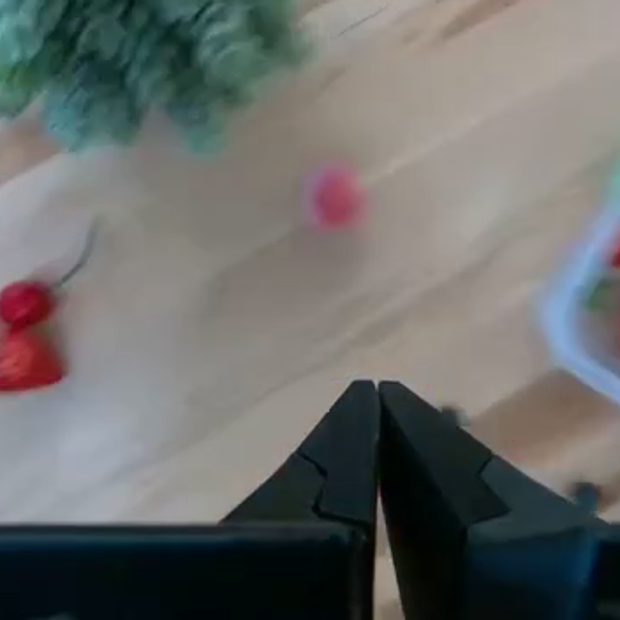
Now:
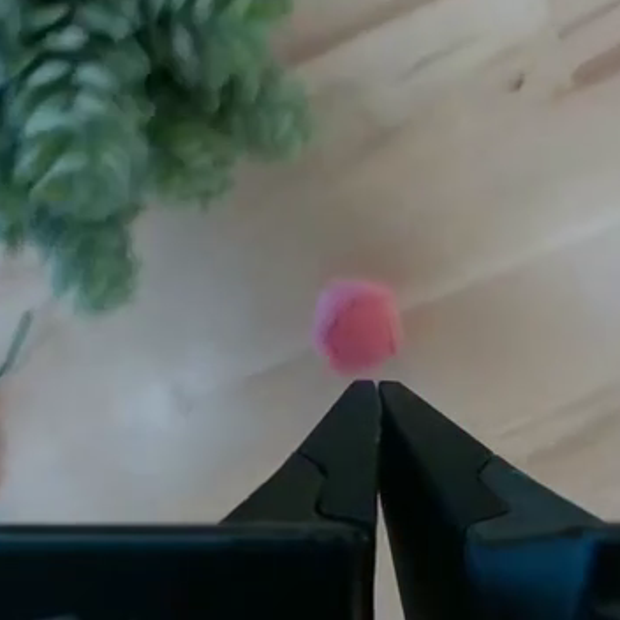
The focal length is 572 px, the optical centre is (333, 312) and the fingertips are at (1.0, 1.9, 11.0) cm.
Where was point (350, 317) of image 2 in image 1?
[333, 186]
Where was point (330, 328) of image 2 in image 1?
[319, 198]
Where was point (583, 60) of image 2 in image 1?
[448, 21]
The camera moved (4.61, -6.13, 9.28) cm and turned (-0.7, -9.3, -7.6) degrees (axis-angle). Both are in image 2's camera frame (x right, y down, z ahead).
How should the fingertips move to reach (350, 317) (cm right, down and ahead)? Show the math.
Match in image 1: (333, 186)
Lens distortion: small
Without the rotation = (333, 186) rotated by (0.7, 9.3, 7.6) degrees = (444, 184)
Parallax in y = 184 - 317 = -133 px
Pixels from centre = 184 - 312 = -128 px
Depth = (focal length * move down - pixels from centre * move ahead) / parallax = (572 * (-6.13) - (-128) * 9.28) / (-133) = (-3506.36 - (-1187.84)) / (-133) = -2318.52 / (-133) = 17.4 cm
Right of the camera = (x - centre x) * depth / focal length = (350 - 333) * 17.4 / 572 = 0.5 cm
Down from the camera = (y - centre y) * depth / focal length = (317 - 312) * 17.4 / 572 = 0.2 cm
From the fingertips = (right, down, depth) - fingertips = (0.5, 0.2, 17.4) - (1.0, 1.9, 11.0) = (-0.5, -1.7, 6.4) cm
Between the fingers? no
